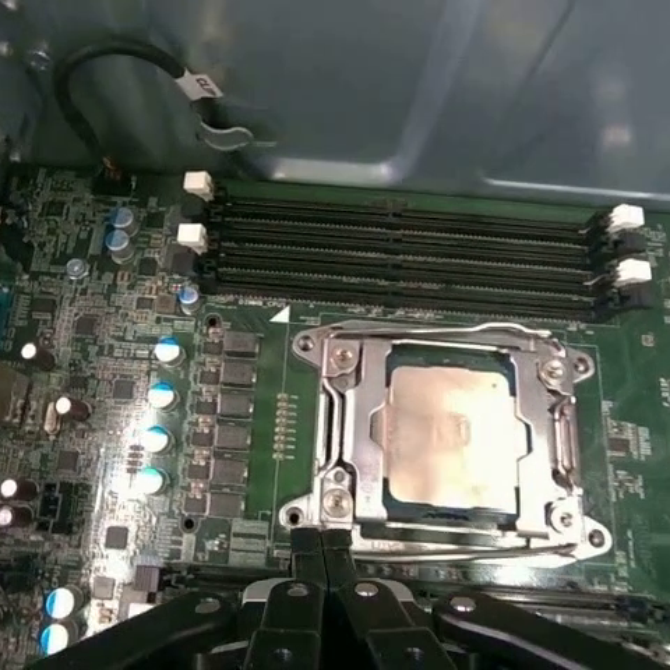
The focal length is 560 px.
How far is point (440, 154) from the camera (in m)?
0.189
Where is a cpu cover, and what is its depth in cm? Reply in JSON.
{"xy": [444, 339], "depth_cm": 18.7}
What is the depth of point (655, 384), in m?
0.187
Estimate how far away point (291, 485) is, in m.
0.174
